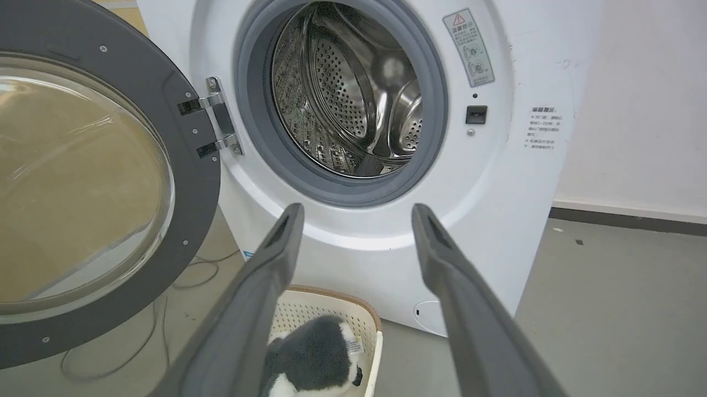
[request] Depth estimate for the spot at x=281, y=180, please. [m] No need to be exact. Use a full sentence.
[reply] The z-distance from the camera to the spot at x=281, y=180 is 0.52 m.
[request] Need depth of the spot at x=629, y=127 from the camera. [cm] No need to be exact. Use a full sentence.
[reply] The distance between the lens and the spot at x=629, y=127 is 65 cm.
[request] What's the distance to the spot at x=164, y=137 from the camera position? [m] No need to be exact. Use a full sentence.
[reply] The estimated depth of the spot at x=164, y=137 from the camera is 0.40 m.
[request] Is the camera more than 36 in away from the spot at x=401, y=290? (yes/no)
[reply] No
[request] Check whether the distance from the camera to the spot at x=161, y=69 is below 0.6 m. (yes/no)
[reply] Yes
